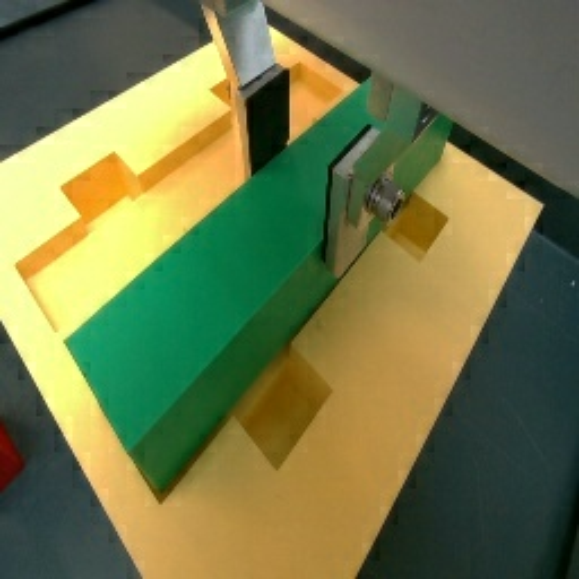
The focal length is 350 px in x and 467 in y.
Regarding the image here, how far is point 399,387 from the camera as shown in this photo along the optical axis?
14.2cm

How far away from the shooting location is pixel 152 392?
10.0cm

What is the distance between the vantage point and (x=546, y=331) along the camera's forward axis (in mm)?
224

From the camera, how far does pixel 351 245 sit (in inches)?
5.10

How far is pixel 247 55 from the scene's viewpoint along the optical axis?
4.98 inches

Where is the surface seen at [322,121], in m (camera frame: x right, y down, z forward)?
(0.018, -0.057, 0.160)

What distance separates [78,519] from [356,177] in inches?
6.64

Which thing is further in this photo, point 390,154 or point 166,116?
point 166,116

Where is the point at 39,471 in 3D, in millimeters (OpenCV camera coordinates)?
(-120, 67, 172)

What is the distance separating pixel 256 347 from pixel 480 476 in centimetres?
13.8

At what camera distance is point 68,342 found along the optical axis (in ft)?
0.346

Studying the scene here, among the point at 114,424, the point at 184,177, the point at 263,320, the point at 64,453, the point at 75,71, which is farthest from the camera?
the point at 75,71

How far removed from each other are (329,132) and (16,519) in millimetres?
195

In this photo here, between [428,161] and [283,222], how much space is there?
106 millimetres

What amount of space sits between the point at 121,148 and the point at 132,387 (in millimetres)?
140

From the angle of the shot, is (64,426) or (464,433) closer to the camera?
(64,426)

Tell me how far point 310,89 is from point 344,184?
0.171m

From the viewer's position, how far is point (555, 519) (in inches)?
6.83

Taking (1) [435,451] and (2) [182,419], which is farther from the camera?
(1) [435,451]

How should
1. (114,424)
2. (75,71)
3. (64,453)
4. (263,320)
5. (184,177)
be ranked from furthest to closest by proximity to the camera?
1. (75,71)
2. (184,177)
3. (64,453)
4. (263,320)
5. (114,424)

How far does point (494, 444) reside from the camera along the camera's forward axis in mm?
189

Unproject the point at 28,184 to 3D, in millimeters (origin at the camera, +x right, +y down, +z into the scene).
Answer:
(-134, -42, 184)

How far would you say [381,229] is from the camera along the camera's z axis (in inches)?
7.11
